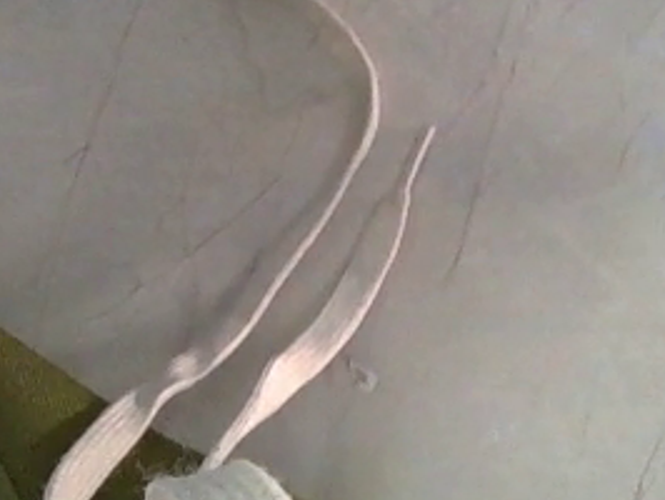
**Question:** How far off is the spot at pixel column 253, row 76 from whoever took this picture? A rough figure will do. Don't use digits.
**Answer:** Two hundred fifty-eight millimetres.

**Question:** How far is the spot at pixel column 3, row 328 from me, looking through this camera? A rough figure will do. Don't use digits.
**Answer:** Two hundred forty-two millimetres.

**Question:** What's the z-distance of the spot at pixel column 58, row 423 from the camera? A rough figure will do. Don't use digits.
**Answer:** Two hundred thirteen millimetres.

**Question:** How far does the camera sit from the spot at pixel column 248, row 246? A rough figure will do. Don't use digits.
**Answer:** Two hundred forty-eight millimetres.

